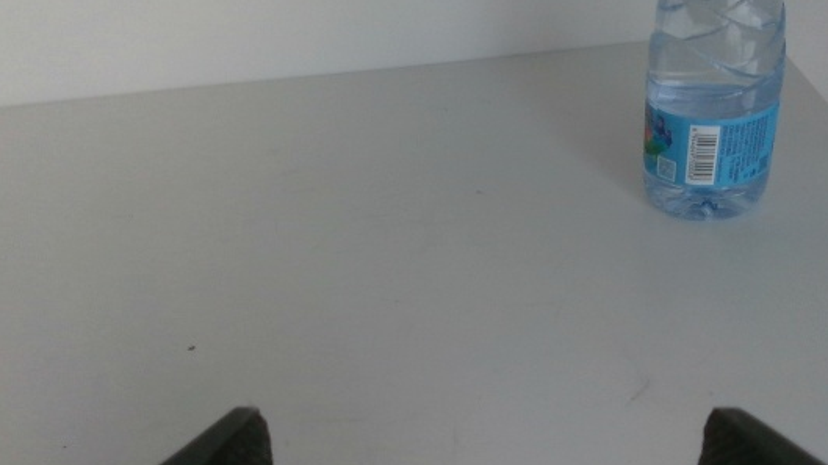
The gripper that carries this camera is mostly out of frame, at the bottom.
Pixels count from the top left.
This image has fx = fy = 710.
Is the bottle at pixel (719, 44) positioned to the left or right of the gripper in this frame?
Hmm, right.
Given the gripper's current pointing direction, how far ahead of the fingertips is the bottle at pixel (719, 44)? No need to be exact.
Approx. 10 in.
For pointing straight at the bottle at pixel (719, 44), is the needed shift up or down in the camera frame?
That's a move up.
